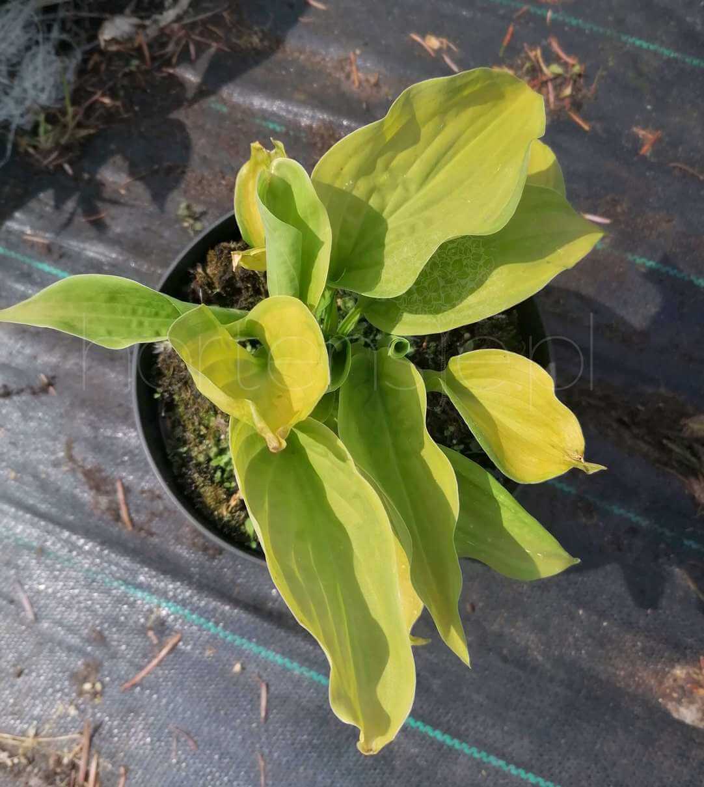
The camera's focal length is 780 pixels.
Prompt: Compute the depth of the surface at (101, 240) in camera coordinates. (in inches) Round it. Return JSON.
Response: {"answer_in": 18}

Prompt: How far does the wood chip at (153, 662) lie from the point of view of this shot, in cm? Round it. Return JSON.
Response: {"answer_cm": 42}

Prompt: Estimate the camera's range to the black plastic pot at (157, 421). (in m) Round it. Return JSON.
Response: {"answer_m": 0.38}

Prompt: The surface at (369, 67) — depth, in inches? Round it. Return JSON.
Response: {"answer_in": 19}

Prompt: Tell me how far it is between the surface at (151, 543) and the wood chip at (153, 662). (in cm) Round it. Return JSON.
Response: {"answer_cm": 6}

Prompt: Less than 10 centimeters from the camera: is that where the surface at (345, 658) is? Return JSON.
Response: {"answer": false}

